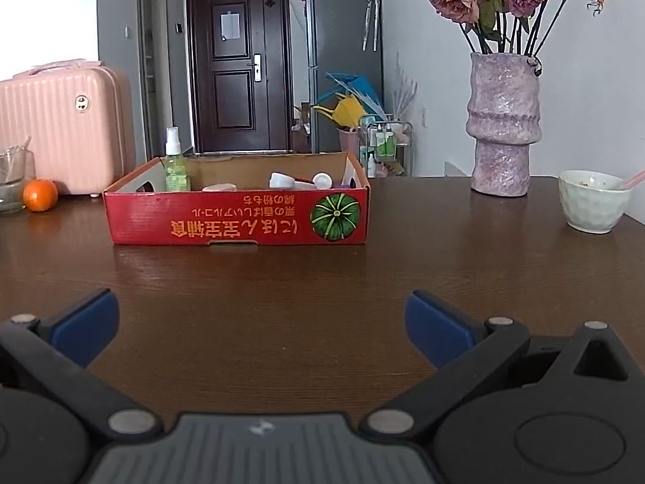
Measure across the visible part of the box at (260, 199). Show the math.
Actual span: about 32.6 cm
Edge pixels: (105, 199), (368, 199)
Apparent span = 368 - 105 = 263 px
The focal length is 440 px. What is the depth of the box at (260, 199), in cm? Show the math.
Distance = focal length * actual span / apparent span = 440 * 32.6 / 263 = 54.5 cm
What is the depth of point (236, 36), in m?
4.86
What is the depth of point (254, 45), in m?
4.86
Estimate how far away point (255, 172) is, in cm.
74.4
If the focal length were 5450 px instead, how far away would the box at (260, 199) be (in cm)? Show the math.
Distance = focal length * actual span / apparent span = 5450 * 32.6 / 263 = 675.6 cm
